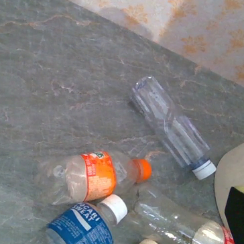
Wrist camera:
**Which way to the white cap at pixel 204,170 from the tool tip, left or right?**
Right!

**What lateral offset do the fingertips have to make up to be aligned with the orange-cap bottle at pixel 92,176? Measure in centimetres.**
Roughly 0.3 cm to the left for the orange-cap bottle at pixel 92,176.

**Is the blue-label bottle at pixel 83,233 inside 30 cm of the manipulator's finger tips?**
Yep.

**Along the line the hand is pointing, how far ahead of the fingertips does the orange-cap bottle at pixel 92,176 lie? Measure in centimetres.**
17.0 cm in the pointing direction.

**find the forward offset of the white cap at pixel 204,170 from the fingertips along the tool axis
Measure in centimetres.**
Approx. 24.5 cm.

